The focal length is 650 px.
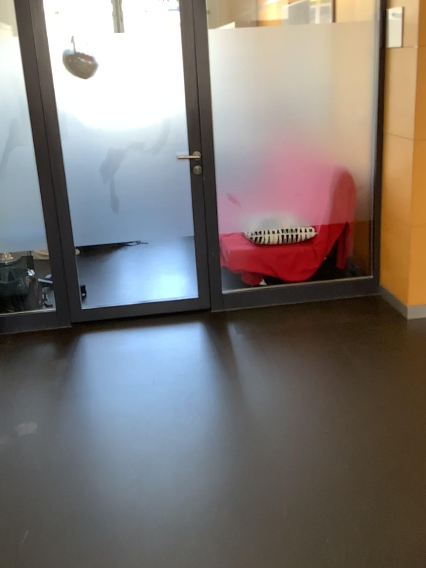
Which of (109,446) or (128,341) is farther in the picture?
(128,341)

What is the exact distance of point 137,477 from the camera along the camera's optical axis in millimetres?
2640

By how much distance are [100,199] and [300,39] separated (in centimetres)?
154

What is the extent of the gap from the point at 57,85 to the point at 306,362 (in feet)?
6.89

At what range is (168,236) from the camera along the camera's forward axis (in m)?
4.12

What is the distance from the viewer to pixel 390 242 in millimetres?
4100

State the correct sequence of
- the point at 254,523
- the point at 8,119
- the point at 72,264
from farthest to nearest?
1. the point at 72,264
2. the point at 8,119
3. the point at 254,523

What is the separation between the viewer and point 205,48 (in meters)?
3.75

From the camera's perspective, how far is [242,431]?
9.54 ft

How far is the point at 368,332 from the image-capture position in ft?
12.6

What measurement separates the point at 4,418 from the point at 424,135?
262 cm

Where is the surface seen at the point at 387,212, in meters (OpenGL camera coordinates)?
(1.10, 0.45, -4.09)

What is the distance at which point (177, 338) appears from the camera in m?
3.87

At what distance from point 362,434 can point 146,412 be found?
0.99 meters

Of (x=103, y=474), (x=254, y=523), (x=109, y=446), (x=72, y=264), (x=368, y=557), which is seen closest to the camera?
(x=368, y=557)

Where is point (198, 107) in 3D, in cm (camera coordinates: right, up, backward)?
(-8, 105, -384)

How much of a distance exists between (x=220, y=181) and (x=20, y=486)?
215 centimetres

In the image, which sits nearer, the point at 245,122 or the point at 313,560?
the point at 313,560

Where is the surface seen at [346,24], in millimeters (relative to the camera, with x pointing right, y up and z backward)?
(816, 1584, -3893)

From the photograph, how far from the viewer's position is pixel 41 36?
361 cm

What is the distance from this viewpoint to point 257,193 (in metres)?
4.09

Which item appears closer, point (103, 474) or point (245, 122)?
point (103, 474)

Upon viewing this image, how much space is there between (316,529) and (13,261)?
2.51 m
